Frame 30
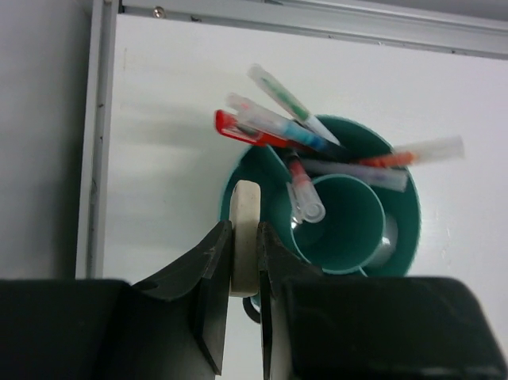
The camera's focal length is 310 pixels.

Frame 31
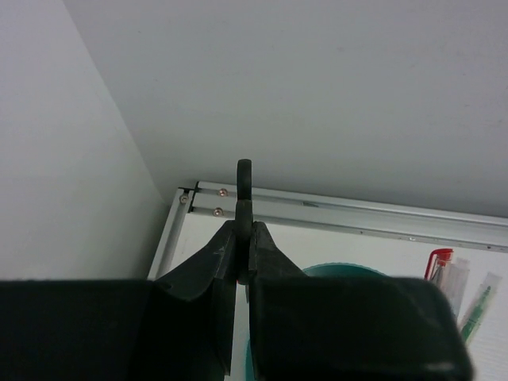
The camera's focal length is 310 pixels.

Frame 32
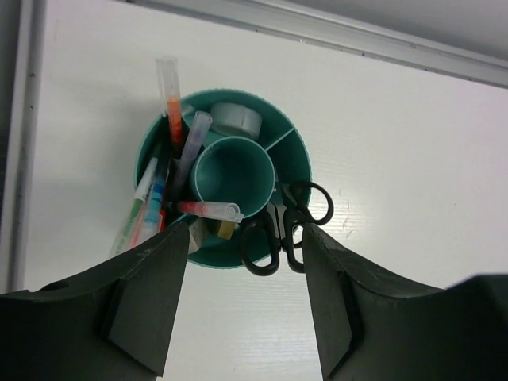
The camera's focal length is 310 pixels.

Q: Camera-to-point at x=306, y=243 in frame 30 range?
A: 28.0 cm.
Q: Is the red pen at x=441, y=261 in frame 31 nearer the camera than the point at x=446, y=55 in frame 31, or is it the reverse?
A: The red pen at x=441, y=261 in frame 31.
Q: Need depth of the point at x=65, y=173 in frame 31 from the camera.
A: 29.3 cm.
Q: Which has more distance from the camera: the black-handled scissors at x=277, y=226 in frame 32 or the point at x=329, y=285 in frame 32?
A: The black-handled scissors at x=277, y=226 in frame 32.
